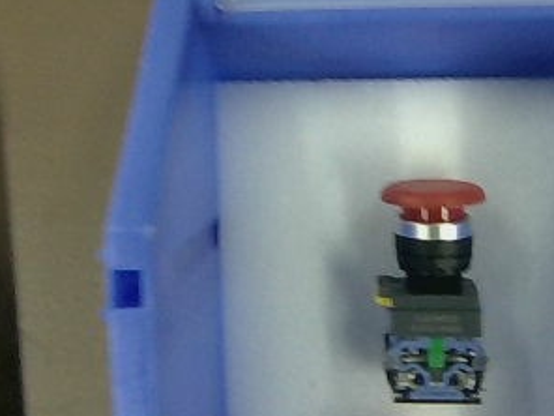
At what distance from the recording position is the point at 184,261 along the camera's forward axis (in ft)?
0.93

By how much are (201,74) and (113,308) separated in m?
0.10

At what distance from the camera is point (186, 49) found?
11.38 inches

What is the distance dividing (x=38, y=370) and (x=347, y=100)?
0.585 feet

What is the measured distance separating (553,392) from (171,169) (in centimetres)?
18.2

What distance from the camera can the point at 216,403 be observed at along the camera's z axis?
0.33 meters

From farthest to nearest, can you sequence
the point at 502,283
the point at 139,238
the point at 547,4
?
the point at 502,283, the point at 547,4, the point at 139,238

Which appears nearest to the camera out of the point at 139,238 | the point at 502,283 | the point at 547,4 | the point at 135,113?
the point at 139,238

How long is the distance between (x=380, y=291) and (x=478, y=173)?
62 millimetres

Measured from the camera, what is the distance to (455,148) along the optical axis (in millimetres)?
337

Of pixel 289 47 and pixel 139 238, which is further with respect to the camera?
pixel 289 47

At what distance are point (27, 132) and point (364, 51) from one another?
15.4 cm

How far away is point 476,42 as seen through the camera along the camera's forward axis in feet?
1.02

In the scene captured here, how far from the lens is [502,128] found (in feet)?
1.10

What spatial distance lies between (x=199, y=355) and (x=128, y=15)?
0.15 meters

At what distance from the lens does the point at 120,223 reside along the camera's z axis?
0.788ft

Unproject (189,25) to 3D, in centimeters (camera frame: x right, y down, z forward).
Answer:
(-3.0, -6.2, 29.6)

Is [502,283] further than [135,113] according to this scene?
Yes

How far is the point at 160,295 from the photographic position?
0.824ft

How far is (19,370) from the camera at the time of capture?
1.287ft

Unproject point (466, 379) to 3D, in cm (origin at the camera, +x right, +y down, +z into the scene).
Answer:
(6.8, 6.2, 31.5)

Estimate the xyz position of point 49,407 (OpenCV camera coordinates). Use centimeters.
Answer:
(-9.7, 8.5, 39.3)
